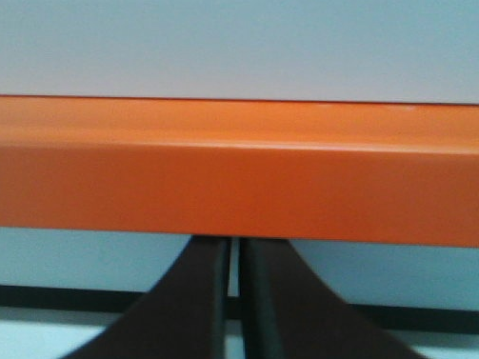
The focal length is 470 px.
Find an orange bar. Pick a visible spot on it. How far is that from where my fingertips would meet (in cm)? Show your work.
Where the fingertips would meet: at (239, 238), depth ≈ 12.0 cm
Orange bar: at (235, 184), depth ≈ 9.0 cm
Ahead = object depth - fingertip depth = 9.0 - 12.0 = -3.0 cm
Right of the fingertips ≈ -0.1 cm
Down from the fingertips ≈ -1.8 cm
Straight-line distance = √(ahead² + right² + down²) = √((-3.0)² + (-0.1)² + (-1.8)²) = 3.5 cm
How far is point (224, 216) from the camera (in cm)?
9.2
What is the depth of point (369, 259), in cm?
12.8
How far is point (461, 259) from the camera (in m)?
0.129
